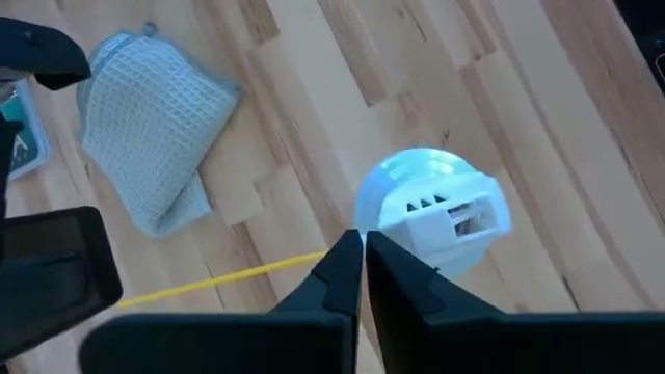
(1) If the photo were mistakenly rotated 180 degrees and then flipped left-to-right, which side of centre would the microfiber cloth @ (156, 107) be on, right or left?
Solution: left
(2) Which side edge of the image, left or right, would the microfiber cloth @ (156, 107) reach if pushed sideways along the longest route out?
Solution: right
